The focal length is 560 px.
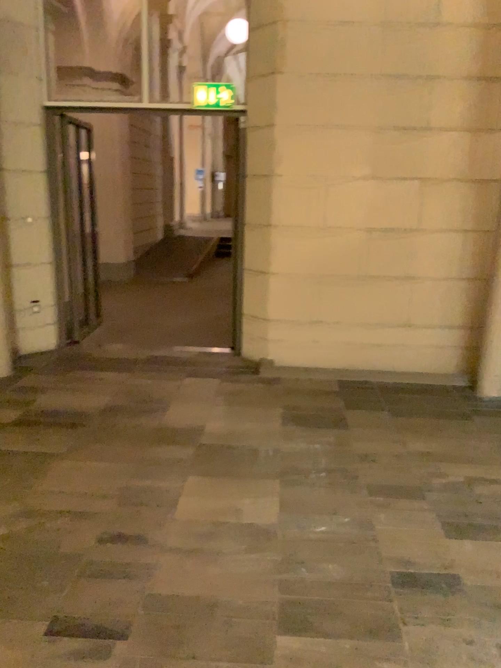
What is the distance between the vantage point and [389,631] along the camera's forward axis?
1980mm

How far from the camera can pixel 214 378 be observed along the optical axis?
452 centimetres

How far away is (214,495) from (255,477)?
0.29 m

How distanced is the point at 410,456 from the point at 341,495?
66 centimetres

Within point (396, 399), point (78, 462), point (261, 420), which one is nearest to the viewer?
point (78, 462)

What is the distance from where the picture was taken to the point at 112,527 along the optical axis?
2.54 metres

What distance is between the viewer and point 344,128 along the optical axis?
4.48m

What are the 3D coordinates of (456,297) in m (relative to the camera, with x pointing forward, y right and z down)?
(4.73, 1.74, -0.29)

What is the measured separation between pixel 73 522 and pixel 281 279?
281 cm

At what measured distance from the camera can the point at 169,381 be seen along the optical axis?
445cm

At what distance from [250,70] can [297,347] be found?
233 centimetres

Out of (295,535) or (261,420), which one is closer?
(295,535)

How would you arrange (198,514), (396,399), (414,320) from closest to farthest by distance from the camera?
(198,514), (396,399), (414,320)

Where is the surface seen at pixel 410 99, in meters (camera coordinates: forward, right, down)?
(4.39, 1.24, -1.83)

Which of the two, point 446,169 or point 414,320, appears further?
point 414,320

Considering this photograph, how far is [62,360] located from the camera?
4.94m

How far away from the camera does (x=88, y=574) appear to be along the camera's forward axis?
7.34ft

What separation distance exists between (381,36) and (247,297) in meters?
2.31

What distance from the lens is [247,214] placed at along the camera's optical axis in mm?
4828

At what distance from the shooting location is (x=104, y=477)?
297 centimetres

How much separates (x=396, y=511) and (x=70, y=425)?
210cm

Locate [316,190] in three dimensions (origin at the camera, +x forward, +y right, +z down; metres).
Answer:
(4.61, 0.53, -1.17)

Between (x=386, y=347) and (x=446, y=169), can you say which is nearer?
(x=446, y=169)
